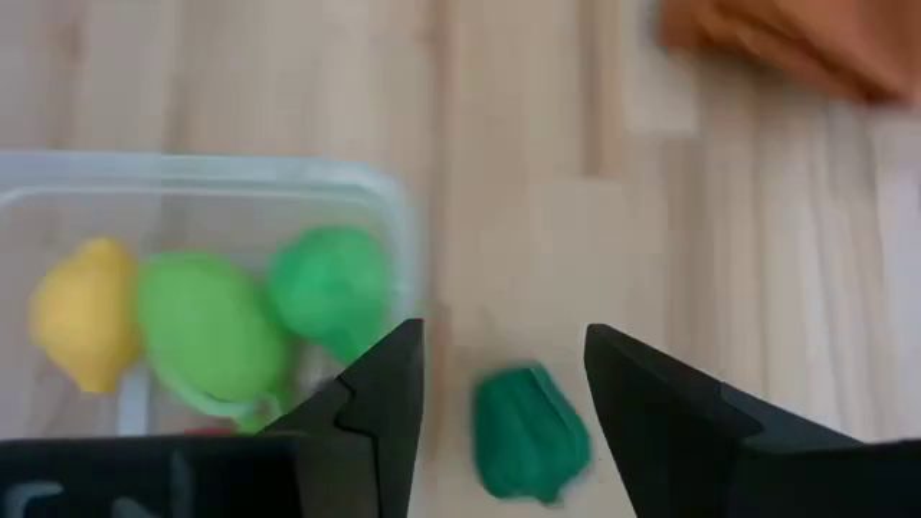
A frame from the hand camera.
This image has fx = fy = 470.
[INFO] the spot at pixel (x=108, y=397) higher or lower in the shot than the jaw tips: Lower.
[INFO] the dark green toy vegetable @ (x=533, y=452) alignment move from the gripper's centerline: 1 inch right, 3 inches down.
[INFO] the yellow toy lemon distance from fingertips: 6 inches.
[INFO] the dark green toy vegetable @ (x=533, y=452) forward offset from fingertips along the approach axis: 2 inches.
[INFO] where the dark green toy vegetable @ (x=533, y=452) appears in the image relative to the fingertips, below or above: Below.
